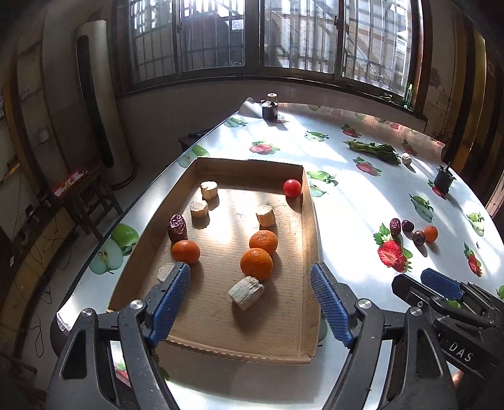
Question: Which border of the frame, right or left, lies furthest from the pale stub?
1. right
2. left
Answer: 2

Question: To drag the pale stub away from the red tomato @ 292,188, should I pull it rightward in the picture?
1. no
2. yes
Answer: 2

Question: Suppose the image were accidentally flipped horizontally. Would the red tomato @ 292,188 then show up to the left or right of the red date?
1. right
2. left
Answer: 2

